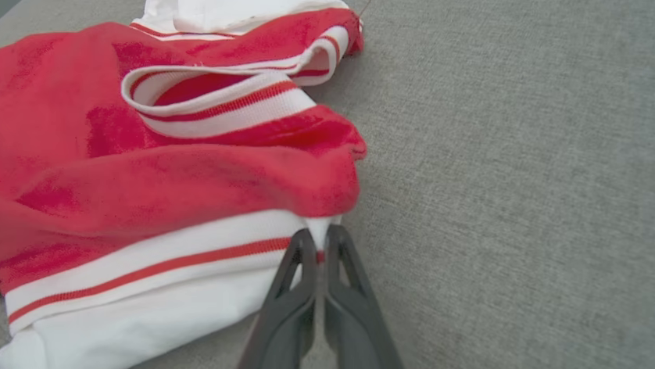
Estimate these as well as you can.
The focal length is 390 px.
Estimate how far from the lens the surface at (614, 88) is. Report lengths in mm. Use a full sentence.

Measured from the camera, the surface at (614, 88) is 156 mm away.

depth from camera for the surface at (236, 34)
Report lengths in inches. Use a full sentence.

Relative to the camera, the surface at (236, 34) sits at a depth of 8.1 in.

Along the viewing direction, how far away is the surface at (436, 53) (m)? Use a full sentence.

The depth of the surface at (436, 53) is 0.188 m.

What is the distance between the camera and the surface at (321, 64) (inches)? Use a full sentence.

The surface at (321, 64) is at a depth of 6.6 in.

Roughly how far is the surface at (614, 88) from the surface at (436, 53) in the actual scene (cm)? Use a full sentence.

The distance from the surface at (614, 88) to the surface at (436, 53) is 7.5 cm.

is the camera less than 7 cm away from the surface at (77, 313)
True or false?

False

